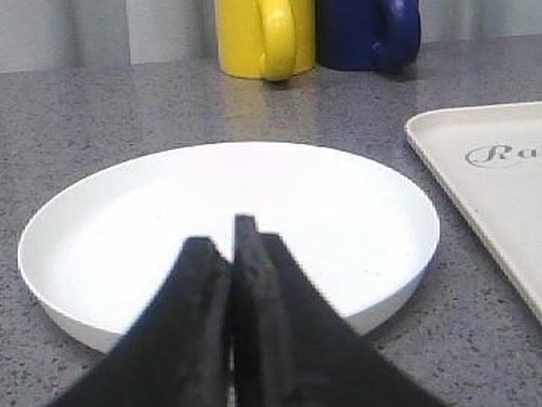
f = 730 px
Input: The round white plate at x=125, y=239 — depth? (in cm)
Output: 36.1 cm
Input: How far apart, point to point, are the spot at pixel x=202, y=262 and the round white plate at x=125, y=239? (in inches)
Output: 10.2 in
